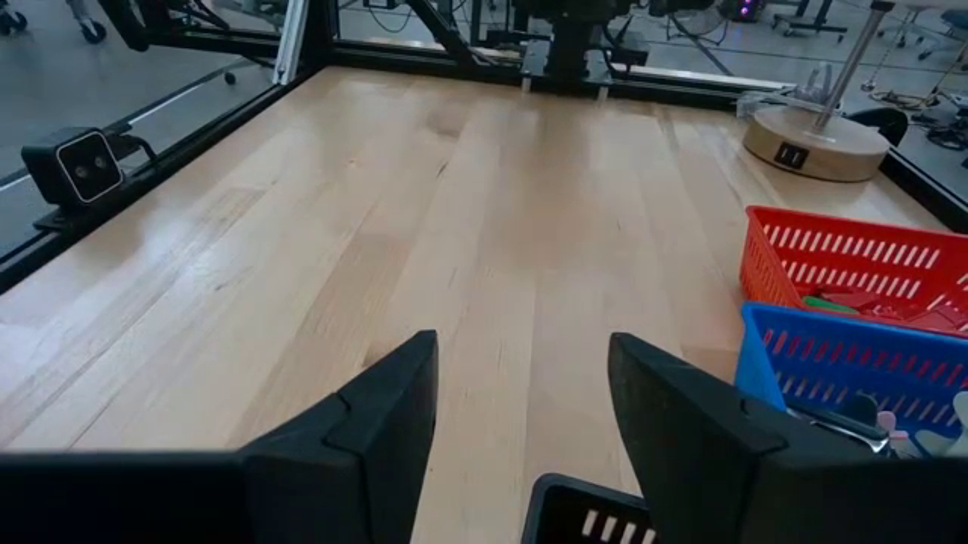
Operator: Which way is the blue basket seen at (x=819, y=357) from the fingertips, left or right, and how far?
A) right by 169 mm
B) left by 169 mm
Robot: A
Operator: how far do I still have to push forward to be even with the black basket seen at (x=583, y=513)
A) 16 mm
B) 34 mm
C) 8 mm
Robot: B
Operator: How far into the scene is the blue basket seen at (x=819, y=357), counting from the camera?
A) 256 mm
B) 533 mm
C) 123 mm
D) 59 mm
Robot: A
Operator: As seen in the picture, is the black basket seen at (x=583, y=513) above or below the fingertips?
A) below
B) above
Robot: A
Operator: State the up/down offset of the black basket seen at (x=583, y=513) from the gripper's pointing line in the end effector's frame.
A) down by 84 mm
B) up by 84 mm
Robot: A
